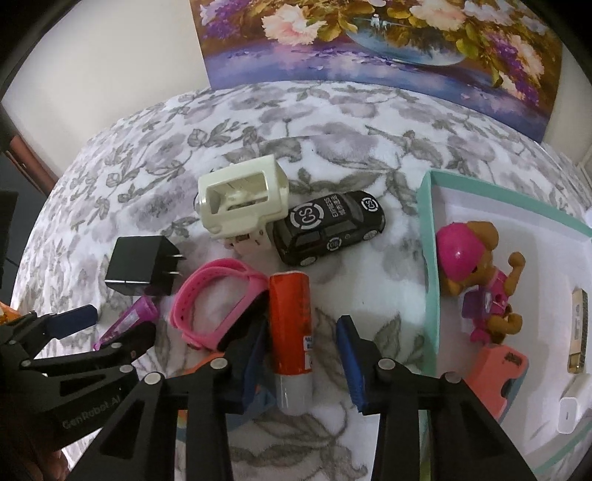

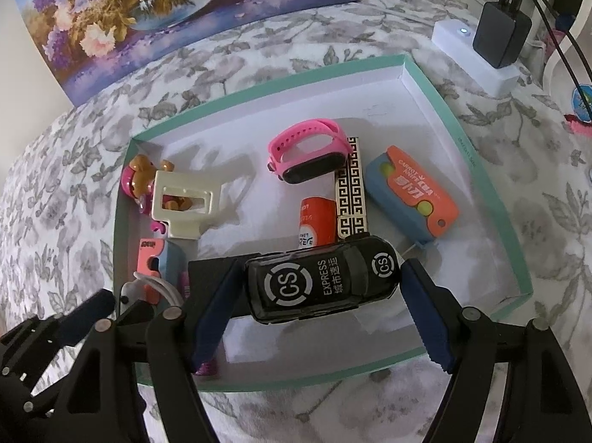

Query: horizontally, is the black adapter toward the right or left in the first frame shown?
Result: left
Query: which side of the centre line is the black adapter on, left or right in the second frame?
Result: right
